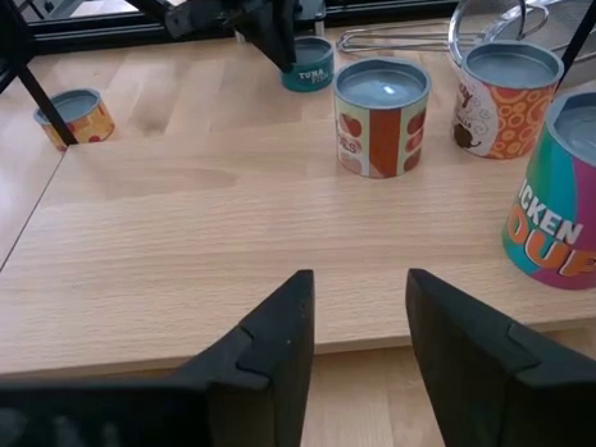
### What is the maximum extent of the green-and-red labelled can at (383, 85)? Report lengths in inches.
3.3 inches

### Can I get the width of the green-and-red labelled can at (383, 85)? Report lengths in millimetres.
57 millimetres

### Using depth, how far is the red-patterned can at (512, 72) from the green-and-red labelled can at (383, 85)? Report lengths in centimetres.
9.0 centimetres

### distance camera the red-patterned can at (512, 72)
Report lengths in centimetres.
28.7 centimetres

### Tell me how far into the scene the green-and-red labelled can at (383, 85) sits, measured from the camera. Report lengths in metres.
0.288 metres

